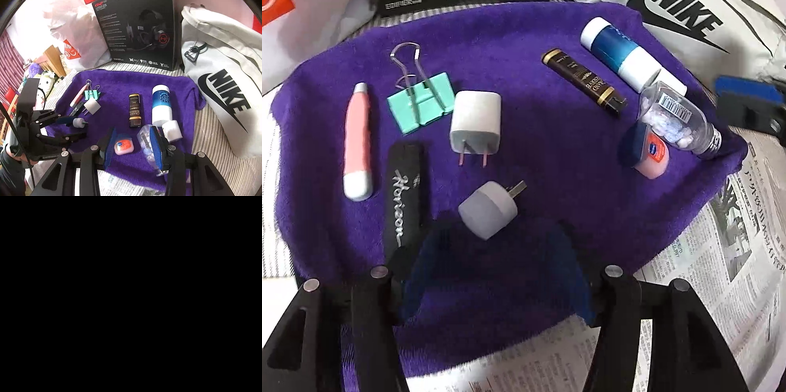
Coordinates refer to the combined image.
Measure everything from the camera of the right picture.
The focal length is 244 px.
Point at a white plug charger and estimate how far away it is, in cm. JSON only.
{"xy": [475, 123], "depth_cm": 12.6}
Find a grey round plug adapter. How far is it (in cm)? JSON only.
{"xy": [489, 210], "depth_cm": 11.0}
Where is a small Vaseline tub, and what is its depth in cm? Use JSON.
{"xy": [648, 150], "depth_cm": 13.7}
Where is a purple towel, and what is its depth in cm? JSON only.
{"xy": [520, 54], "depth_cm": 19.1}
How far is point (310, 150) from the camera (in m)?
0.119
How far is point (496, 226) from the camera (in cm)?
11.1
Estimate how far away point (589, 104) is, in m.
0.173
